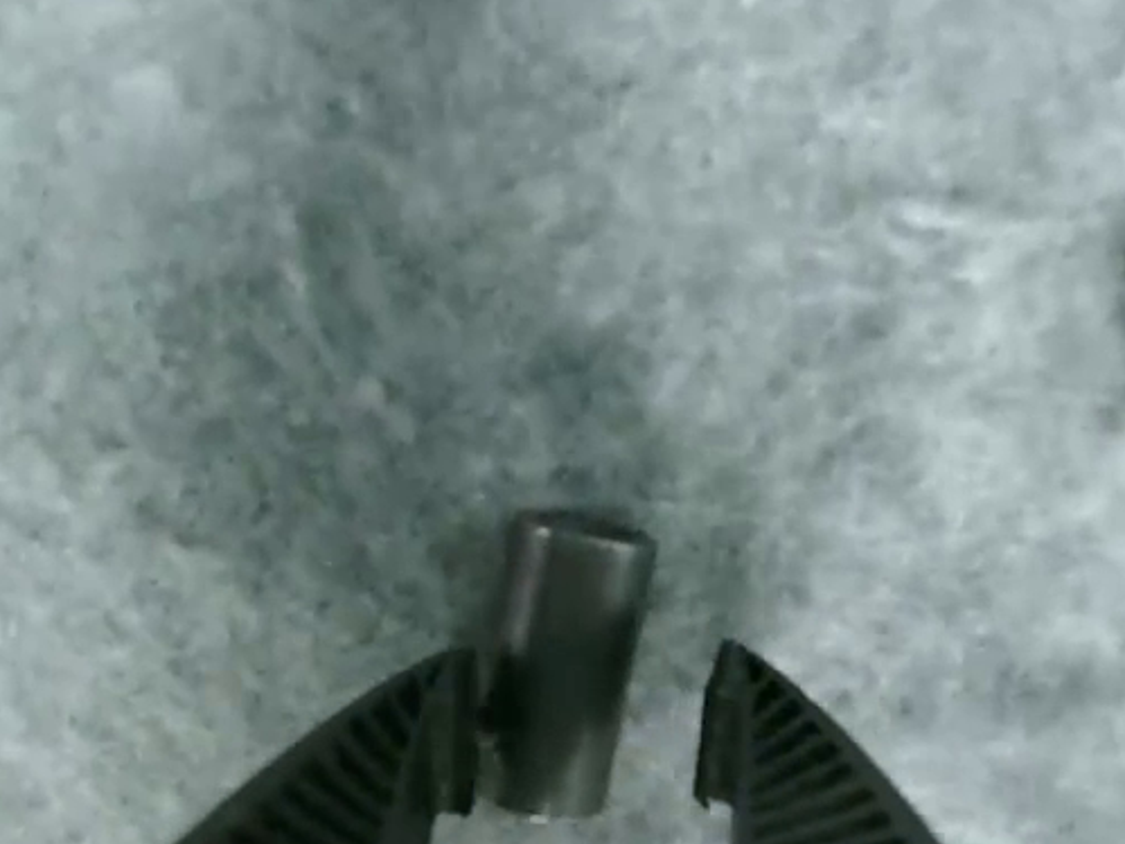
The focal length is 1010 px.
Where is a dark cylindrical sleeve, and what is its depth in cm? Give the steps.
Position in the image: (569, 626)
Edges: (524, 812), (587, 512)
Apparent size = √((587 - 524)² + (812 - 512)²) = 307 px
Real size ≈ 3.6 cm
Distance = focal length · real size / apparent size = 1010 · 3.6 / 307 = 11.8 cm
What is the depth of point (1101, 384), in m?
0.115
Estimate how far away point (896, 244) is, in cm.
11.8
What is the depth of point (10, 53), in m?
0.137
